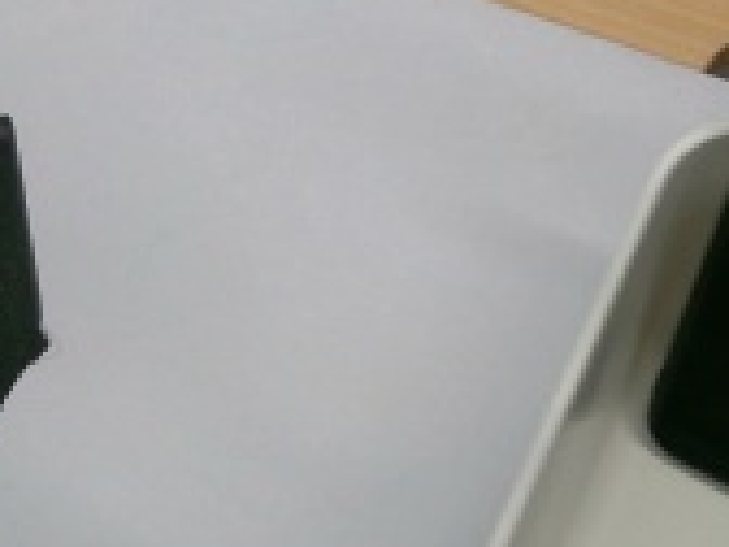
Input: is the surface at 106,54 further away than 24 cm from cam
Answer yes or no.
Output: Yes
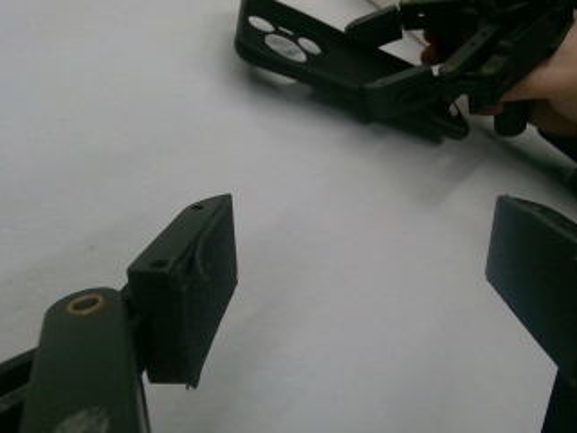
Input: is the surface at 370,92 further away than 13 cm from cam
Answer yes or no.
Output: Yes
